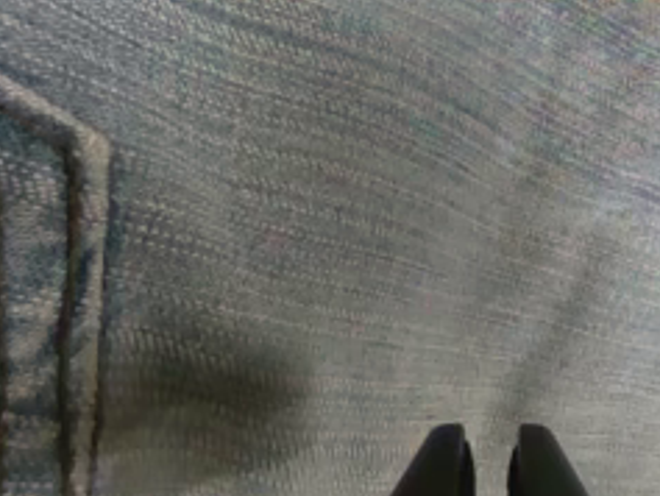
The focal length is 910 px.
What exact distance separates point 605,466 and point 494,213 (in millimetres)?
58

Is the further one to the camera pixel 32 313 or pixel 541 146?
pixel 541 146

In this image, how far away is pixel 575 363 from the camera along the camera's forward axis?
153 mm

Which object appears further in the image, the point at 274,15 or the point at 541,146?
the point at 541,146

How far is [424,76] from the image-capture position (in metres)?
0.126

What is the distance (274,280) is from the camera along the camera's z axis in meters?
0.122

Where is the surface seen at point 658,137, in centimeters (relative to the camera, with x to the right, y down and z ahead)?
(5.7, -1.9, 15.0)

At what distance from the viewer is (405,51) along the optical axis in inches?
4.87

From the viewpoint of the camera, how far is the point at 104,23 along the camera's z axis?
104mm

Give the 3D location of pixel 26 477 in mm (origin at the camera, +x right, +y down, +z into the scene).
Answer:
(-33, 25, 111)

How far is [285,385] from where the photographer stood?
4.97 inches

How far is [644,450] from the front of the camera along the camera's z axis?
0.168m

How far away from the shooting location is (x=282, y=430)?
12.7cm

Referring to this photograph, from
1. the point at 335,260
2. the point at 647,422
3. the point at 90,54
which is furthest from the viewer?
the point at 647,422

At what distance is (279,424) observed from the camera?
12.7 centimetres

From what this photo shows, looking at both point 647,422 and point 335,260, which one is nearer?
point 335,260

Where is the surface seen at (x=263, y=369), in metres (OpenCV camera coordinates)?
(-0.008, 0.016, 0.124)

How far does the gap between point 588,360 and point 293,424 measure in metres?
0.056

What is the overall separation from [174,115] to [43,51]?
0.016 metres

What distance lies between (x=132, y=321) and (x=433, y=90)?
0.050 m

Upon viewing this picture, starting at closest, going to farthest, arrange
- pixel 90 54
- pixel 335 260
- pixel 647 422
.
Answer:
pixel 90 54
pixel 335 260
pixel 647 422
